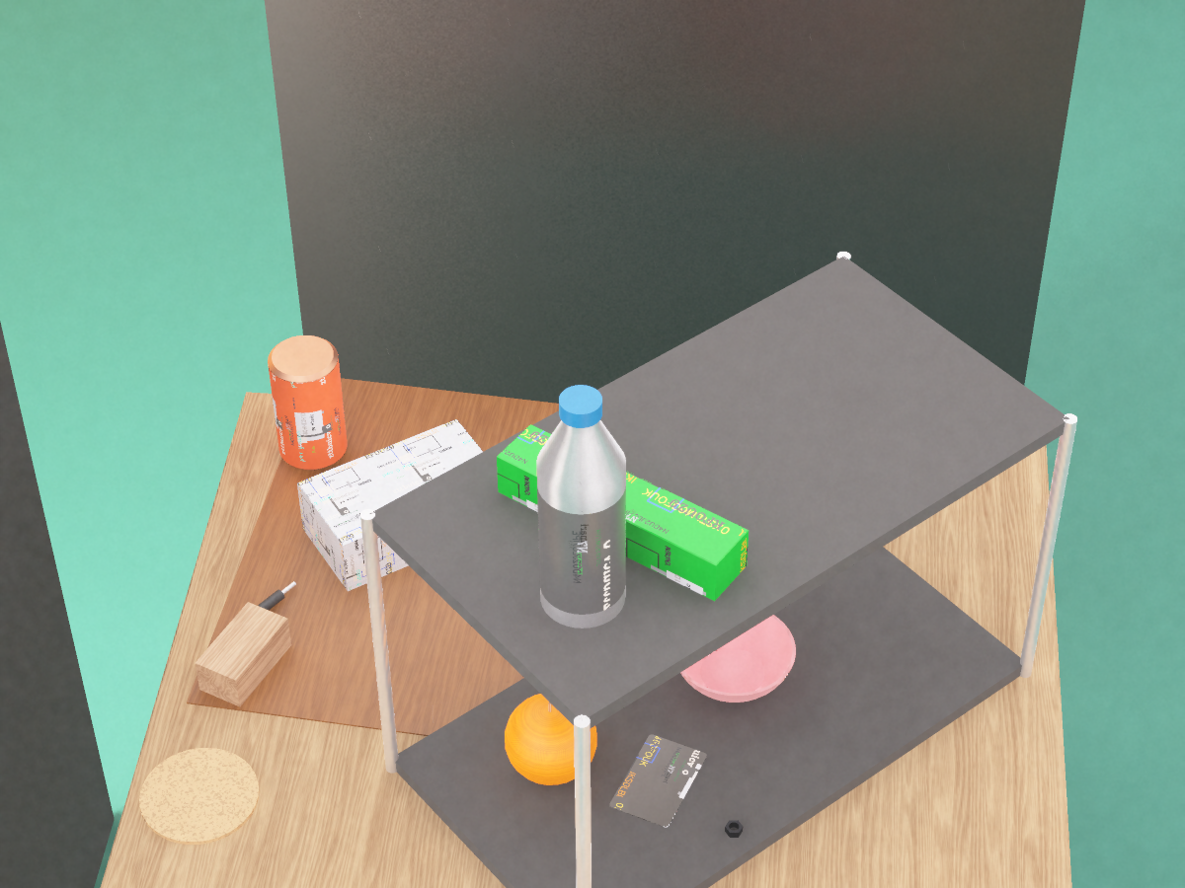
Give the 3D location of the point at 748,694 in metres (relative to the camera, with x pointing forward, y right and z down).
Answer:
(2.071, 0.133, 0.214)

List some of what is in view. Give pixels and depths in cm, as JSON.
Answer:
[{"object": "can", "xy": [307, 402], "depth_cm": 227.4}, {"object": "nut", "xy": [734, 825], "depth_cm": 201.1}]

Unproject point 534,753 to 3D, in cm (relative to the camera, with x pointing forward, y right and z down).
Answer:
(200.1, -4.8, 25.5)

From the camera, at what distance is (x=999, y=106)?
2449mm

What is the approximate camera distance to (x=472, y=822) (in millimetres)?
2018

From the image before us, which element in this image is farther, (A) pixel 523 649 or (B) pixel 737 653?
(B) pixel 737 653

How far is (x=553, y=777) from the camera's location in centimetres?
201.0

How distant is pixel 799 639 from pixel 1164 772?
101.7cm

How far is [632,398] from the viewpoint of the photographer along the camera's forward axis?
195.9cm

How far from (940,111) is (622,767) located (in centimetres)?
80.1

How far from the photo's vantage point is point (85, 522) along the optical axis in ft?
10.913

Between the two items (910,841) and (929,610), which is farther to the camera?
(929,610)

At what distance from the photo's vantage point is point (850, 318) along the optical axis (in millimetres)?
2029

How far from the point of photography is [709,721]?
82.49 inches

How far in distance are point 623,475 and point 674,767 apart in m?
0.441

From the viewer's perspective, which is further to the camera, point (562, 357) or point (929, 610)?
point (562, 357)

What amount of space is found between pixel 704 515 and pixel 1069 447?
339 millimetres

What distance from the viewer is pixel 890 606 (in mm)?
2192
